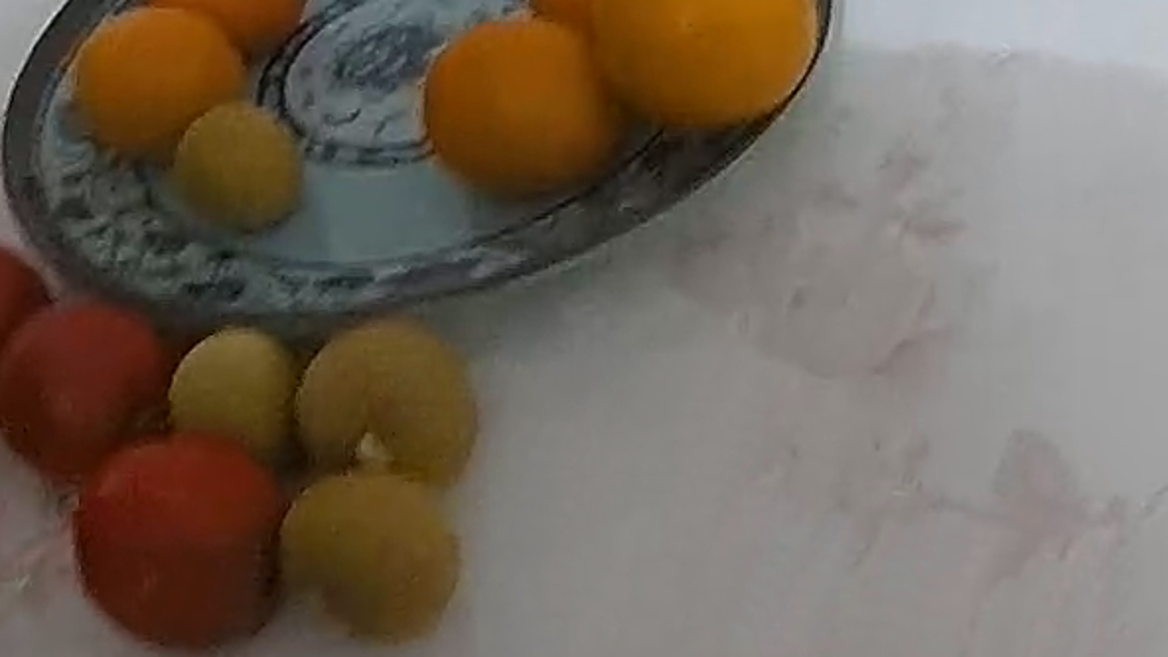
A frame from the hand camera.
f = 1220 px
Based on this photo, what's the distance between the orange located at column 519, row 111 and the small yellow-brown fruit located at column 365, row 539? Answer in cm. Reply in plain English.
Taking depth into account, the orange located at column 519, row 111 and the small yellow-brown fruit located at column 365, row 539 are 7.8 centimetres apart.
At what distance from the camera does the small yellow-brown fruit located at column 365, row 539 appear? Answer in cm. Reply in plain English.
From the lens, the small yellow-brown fruit located at column 365, row 539 is about 16.4 centimetres away.
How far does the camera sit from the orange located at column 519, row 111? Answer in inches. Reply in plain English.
From the lens, the orange located at column 519, row 111 is about 7.8 inches away.
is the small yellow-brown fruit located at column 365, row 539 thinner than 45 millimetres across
yes
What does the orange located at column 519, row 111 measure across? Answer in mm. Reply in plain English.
The orange located at column 519, row 111 has a width of 32 millimetres.
